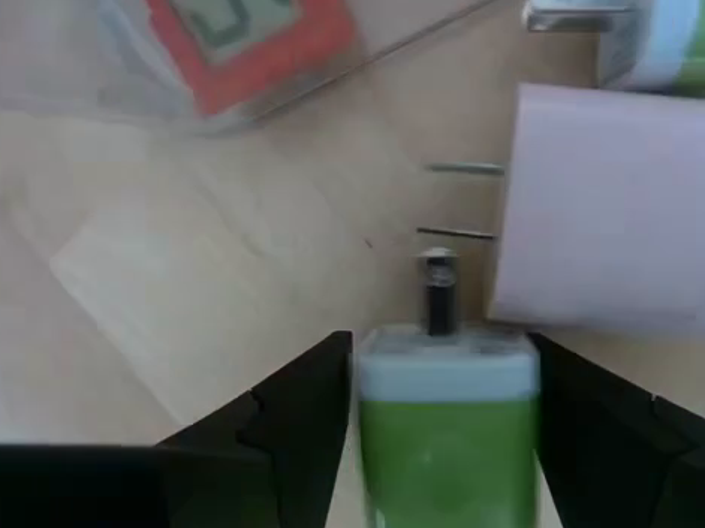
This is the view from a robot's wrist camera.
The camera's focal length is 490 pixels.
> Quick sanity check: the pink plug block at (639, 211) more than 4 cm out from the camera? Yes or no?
Yes
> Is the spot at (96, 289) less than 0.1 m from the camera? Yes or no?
No
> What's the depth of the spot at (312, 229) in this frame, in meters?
The camera is 0.117 m from the spot at (312, 229).
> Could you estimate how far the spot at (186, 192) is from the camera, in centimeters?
12.4 cm from the camera.
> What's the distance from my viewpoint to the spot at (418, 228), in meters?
I'd estimate 0.111 m.
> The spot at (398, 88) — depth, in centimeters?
I'd estimate 11.0 cm.
